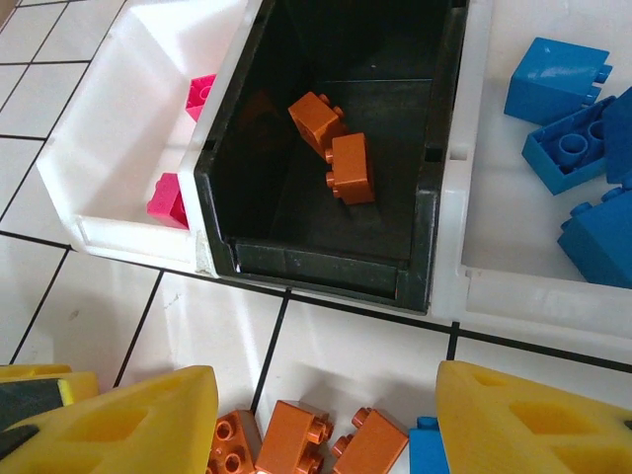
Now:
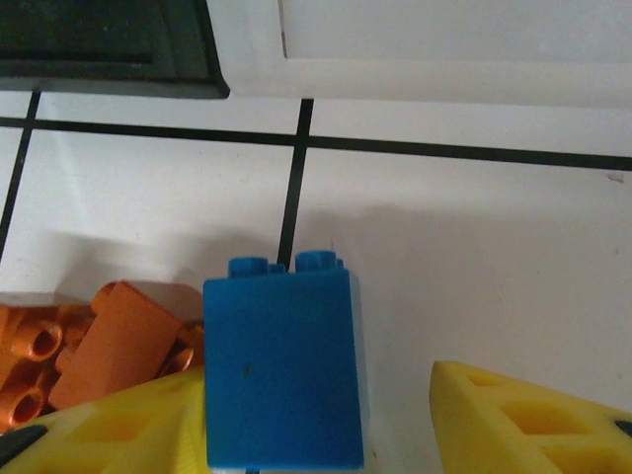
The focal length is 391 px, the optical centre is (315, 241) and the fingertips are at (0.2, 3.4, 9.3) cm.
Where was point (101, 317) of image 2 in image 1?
[363, 427]
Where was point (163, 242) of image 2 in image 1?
[368, 380]
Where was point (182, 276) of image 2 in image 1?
[380, 402]
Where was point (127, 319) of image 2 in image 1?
[379, 432]
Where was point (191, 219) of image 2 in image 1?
[386, 369]
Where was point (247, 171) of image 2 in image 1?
[421, 345]
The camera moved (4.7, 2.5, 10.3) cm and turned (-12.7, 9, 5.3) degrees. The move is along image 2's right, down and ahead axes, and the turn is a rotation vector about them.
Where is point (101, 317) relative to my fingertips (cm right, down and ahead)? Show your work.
Same point in image 1: (363, 427)
Lens distortion: small
Without the rotation = (363, 427) rotated by (12.7, -9, -5.3) degrees = (312, 326)
Parallax in x = 312 - 101 = 211 px
Pixels from centre = 312 - 315 = -3 px
Depth = (focal length * move right - pixels from centre * move ahead) / parallax = (391 * 4.7 - (-3) * 10.3) / 211 = (1837.7 - (-30.9)) / 211 = 1868.6 / 211 = 8.9 cm
Right of the camera = (x - centre x) * depth / focal length = (101 - 315) * 8.9 / 391 = -4.9 cm
Down from the camera = (y - centre y) * depth / focal length = (317 - 241) * 8.9 / 391 = 1.7 cm
From the fingertips = (right, down, depth) - fingertips = (-4.9, 1.7, 8.9) - (0.2, 3.4, 9.3) = (-5.1, -1.7, -0.4) cm
Between the fingers? no
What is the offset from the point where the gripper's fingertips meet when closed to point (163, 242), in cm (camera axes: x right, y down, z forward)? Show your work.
Same point in image 1: (368, 380)
Lens distortion: small
Without the rotation = (368, 380) rotated by (12.7, -9, -5.3) degrees = (313, 285)
Parallax in x = 313 - 163 = 150 px
Pixels from centre = 313 - 315 = -2 px
Depth = (focal length * move right - pixels from centre * move ahead) / parallax = (391 * 4.7 - (-2) * 10.3) / 150 = (1837.7 - (-20.6)) / 150 = 1858.3 / 150 = 12.4 cm
Right of the camera = (x - centre x) * depth / focal length = (163 - 315) * 12.4 / 391 = -4.8 cm
Down from the camera = (y - centre y) * depth / focal length = (242 - 241) * 12.4 / 391 = 0.0 cm
From the fingertips = (right, down, depth) - fingertips = (-4.8, 0.0, 12.4) - (0.2, 3.4, 9.3) = (-5.0, -3.4, 3.1) cm
Between the fingers? no
